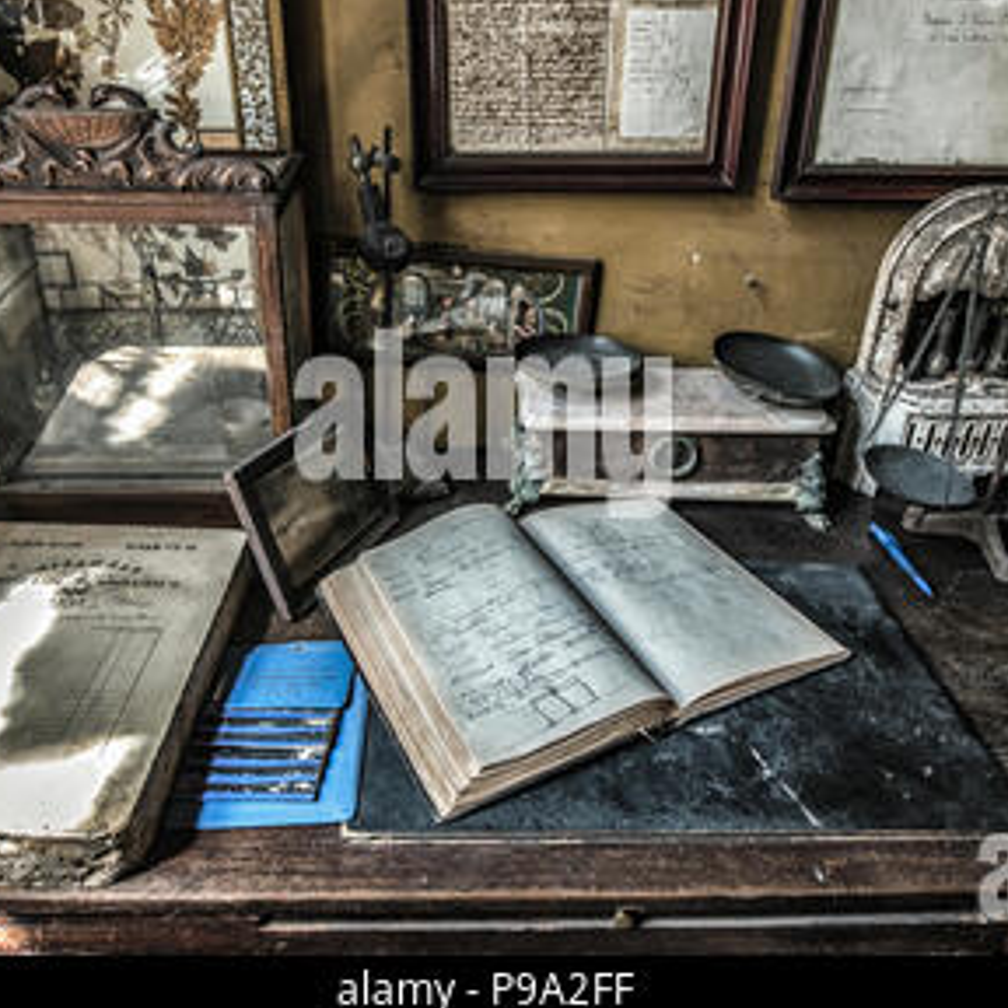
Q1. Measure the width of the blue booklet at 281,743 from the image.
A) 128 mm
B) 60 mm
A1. A)

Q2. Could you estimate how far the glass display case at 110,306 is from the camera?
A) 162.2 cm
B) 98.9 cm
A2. B)

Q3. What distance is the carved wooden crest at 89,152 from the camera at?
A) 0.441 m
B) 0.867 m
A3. B)

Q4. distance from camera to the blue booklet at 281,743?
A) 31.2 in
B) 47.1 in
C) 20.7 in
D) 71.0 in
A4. A)

